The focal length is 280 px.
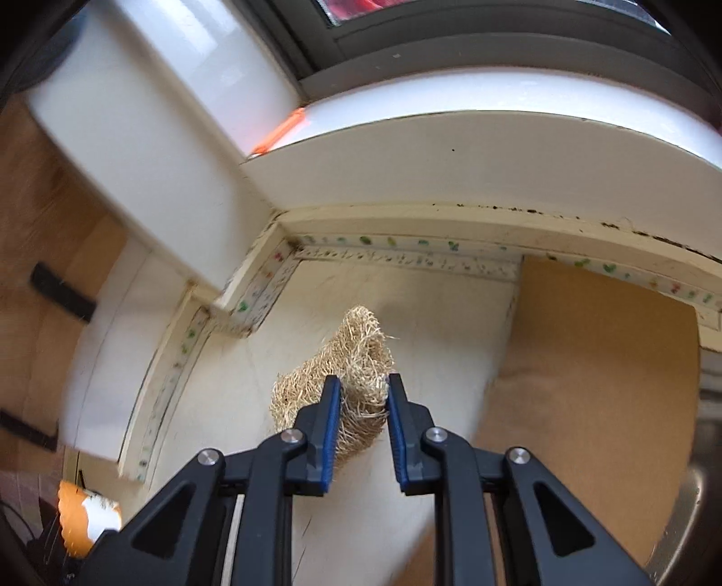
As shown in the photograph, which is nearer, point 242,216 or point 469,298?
point 469,298

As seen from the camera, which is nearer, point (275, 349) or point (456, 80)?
point (456, 80)

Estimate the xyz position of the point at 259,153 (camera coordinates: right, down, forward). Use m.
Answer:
(-0.088, -0.134, 0.201)

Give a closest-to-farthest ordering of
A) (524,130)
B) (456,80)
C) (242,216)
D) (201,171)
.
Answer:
(524,130) → (456,80) → (201,171) → (242,216)

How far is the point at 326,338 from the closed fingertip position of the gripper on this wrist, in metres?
0.09

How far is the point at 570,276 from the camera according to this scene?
0.15 metres

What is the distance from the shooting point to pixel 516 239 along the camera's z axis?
0.17m

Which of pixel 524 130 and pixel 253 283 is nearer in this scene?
pixel 524 130

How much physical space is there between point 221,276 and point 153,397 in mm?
172

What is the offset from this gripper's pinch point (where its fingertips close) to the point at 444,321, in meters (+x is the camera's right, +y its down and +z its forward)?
(0.056, -0.028, 0.054)

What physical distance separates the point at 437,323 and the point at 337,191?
130 mm

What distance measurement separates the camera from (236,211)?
0.755ft

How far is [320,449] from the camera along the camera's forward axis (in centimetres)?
7.3

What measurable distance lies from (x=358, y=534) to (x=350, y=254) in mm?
226

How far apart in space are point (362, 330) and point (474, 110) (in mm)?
135

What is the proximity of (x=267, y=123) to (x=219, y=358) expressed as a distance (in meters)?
0.24

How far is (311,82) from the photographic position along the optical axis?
215mm

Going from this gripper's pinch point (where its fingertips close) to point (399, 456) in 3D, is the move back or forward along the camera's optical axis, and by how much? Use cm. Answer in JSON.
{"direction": "back", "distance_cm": 5.6}

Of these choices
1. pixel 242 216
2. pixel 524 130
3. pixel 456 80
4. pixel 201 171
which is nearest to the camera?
pixel 524 130

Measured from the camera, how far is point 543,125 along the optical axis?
99 mm

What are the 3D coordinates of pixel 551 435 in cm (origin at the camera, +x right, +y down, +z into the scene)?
(10.5, 7.0, 11.5)

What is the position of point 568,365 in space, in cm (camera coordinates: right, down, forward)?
(12.3, 3.4, 12.8)

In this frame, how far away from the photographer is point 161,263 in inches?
9.64

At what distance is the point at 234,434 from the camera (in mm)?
204

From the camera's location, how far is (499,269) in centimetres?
18.4

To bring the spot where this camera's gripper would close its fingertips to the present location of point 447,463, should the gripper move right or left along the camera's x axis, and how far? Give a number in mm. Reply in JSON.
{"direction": "right", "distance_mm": 22}

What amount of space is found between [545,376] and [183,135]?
0.32 m
